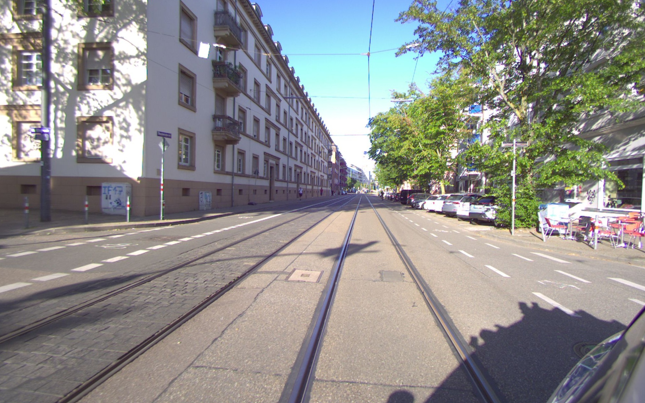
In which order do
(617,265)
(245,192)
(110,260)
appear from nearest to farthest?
(110,260) → (617,265) → (245,192)

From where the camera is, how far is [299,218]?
16687mm

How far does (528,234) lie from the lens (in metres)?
12.1

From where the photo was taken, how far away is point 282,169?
39321mm

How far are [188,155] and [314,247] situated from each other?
13058 millimetres

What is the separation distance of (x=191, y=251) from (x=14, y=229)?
6749 millimetres

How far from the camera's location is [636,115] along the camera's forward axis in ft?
47.6

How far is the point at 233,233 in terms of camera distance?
35.8ft

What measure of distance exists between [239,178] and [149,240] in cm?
1735

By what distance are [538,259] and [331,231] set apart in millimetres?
6284

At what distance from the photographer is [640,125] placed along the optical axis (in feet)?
47.1

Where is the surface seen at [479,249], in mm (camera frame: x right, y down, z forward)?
(4287, 1256, 9259)

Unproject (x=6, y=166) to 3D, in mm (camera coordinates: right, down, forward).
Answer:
(-14822, -1564, 15556)

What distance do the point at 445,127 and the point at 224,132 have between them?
17042mm

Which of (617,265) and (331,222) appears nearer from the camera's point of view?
(617,265)

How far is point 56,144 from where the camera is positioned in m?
15.2

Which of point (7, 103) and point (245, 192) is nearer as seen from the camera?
point (7, 103)

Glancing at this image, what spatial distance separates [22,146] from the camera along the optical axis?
1564 centimetres

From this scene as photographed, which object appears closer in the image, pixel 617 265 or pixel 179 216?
pixel 617 265

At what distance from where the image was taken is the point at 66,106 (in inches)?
594

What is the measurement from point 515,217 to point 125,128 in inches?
676

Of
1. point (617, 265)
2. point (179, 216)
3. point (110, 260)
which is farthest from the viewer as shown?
point (179, 216)

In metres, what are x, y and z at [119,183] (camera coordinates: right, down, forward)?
(-8.78, -0.75, 14.43)
